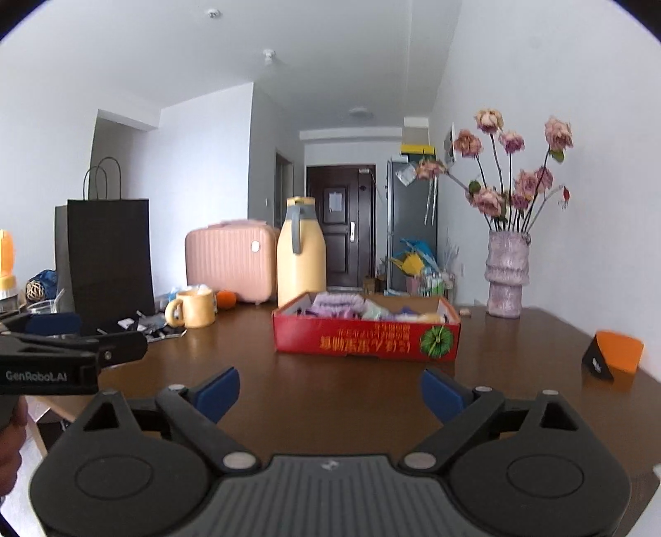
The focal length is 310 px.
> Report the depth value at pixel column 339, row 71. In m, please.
2.577
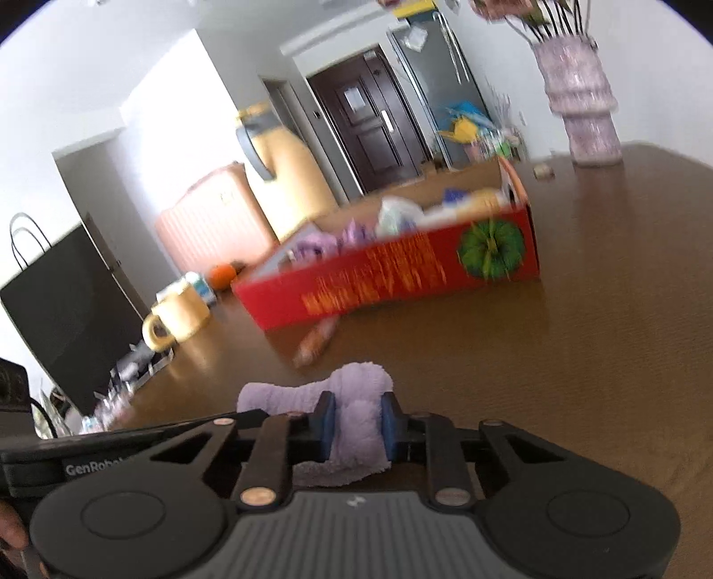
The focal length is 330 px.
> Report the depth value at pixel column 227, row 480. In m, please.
0.074
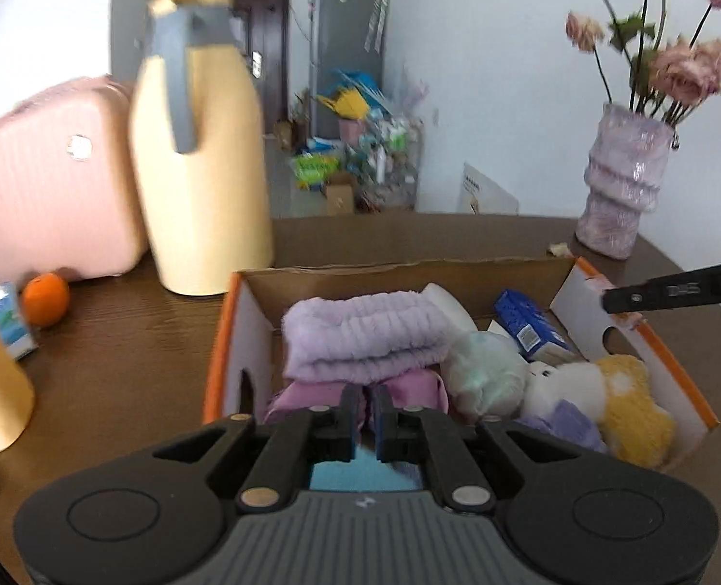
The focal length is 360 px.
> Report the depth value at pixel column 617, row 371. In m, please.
0.213
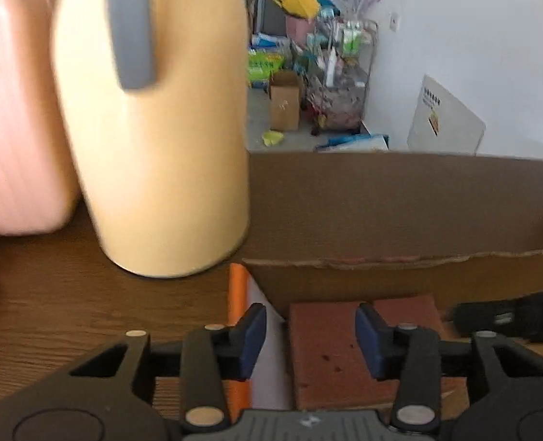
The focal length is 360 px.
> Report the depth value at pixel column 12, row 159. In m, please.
0.239
